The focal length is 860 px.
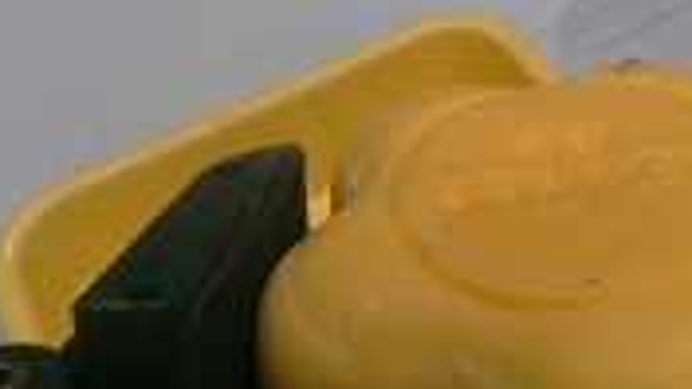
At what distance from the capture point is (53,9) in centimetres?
28.1

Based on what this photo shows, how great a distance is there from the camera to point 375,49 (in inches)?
8.15

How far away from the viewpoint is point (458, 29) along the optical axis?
20.8cm

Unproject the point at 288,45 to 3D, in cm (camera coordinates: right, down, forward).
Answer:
(-1.6, -4.5, 26.1)

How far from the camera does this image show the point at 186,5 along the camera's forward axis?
0.903ft

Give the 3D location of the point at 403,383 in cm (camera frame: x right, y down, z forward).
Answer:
(0.5, 1.4, 6.7)

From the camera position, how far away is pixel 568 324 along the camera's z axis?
0.205ft

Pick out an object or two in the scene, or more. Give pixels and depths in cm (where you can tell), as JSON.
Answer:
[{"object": "yellow flower-shaped soap bar", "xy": [591, 312], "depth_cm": 6.3}, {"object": "open yellow soap dish", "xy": [139, 214]}]

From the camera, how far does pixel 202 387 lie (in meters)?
0.071

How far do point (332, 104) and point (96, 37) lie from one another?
0.100 metres

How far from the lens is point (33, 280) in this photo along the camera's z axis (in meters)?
0.190

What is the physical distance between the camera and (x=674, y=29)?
245mm

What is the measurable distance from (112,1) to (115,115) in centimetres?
4.7

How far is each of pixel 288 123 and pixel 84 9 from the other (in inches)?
4.26
